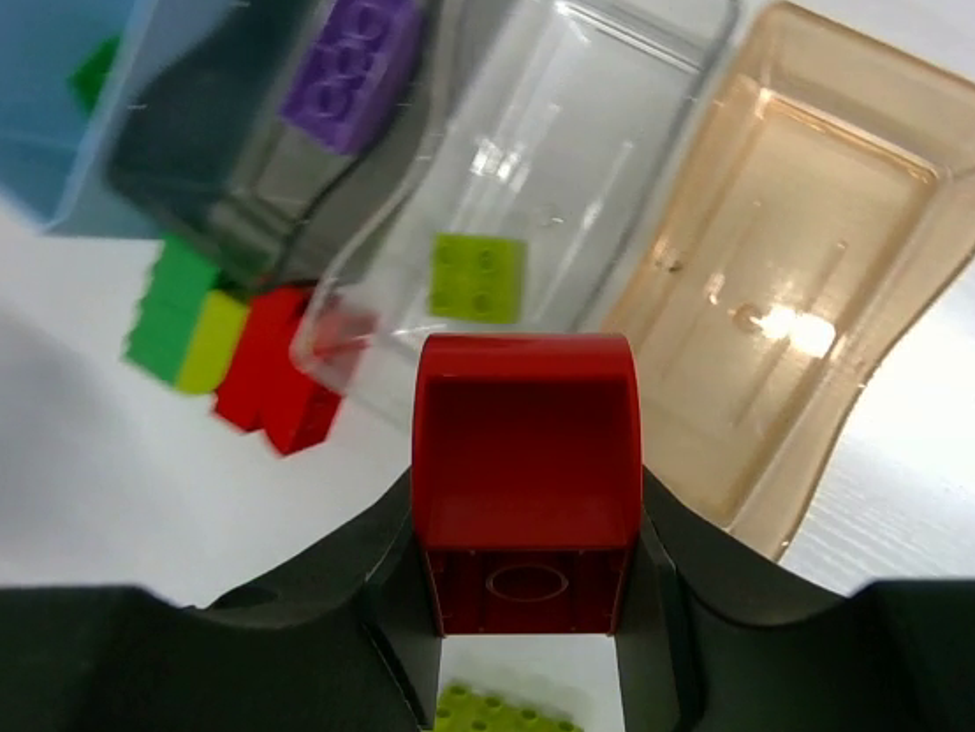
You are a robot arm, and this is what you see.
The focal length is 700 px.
<question>To line the red brick @ <527, 440> up horizontally with the purple brick @ <349, 69> in the image, which way should it slide, left or right?
(A) right
(B) left</question>
<answer>B</answer>
<question>If the red brick @ <527, 440> and the purple brick @ <349, 69> traded places, would the purple brick @ <349, 69> then be on the right or left of the red brick @ <527, 440> in the photo?
(A) left
(B) right</question>
<answer>B</answer>
<question>If I tell someone to run a cable straight from the camera to one object, which needs more cable, the yellow-green brick @ <477, 278> or the red brick @ <527, 440>?
(A) the red brick
(B) the yellow-green brick</question>
<answer>B</answer>
<question>If y grows downward from the top of the photo, does the yellow-green brick @ <477, 278> have a bigger y than the purple brick @ <349, 69>?
(A) yes
(B) no</question>
<answer>A</answer>
